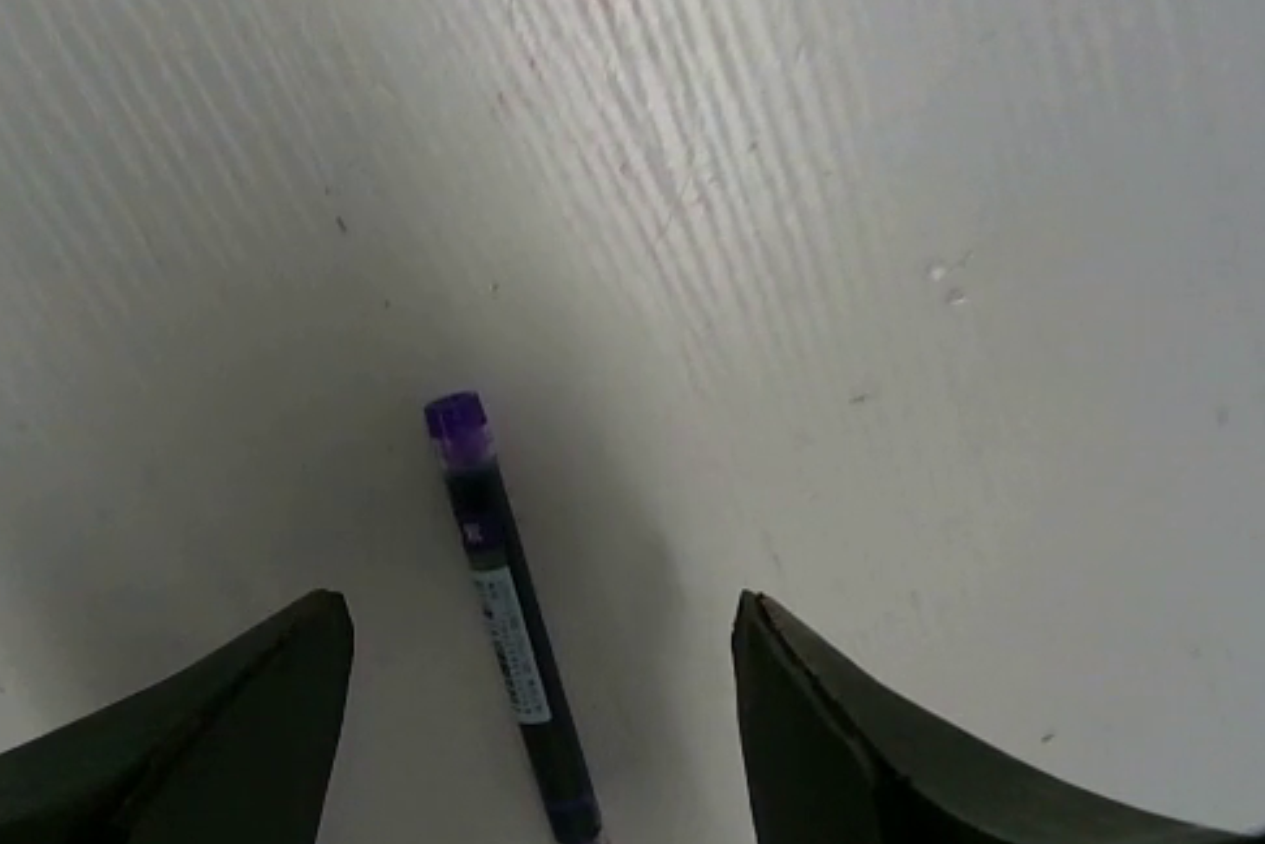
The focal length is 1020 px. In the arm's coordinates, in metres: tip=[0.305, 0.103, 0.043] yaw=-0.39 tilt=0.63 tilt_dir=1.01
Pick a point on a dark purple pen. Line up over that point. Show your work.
Dark purple pen: at (459, 423)
Going straight down, the gripper lands at: (529, 561)
Error right in the image ≈ -0.012 m
Error up in the image ≈ 0.023 m
Image right, in the arm's axes = (cos(yaw), sin(yaw)) = (cos(-0.39), sin(-0.39)) = (0.925, -0.380)
Image up, in the arm's axes = (-sin(yaw), cos(yaw)) = (0.380, 0.925)
Move = error right · image right + error up · image up = -0.012 · (0.925, -0.380) + 0.023 · (0.380, 0.925) = (-0.002, 0.026) m
New position = tip + move = (0.305, 0.103) + (-0.002, 0.026) = (0.303, 0.129) m
Distance to move = √((-0.002)² + 0.026²) = 0.026 m
Lined up before the move (within 0.02 m)? 0.026 ≥ 0.02, so no
